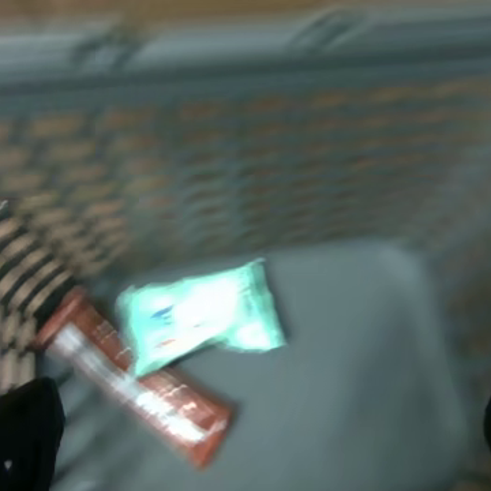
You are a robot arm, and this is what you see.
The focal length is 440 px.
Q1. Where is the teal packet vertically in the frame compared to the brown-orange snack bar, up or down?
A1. Up.

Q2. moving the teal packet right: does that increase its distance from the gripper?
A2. No.

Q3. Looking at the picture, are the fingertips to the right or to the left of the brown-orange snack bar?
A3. Right.

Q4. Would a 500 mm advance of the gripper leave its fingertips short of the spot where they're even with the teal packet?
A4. No.

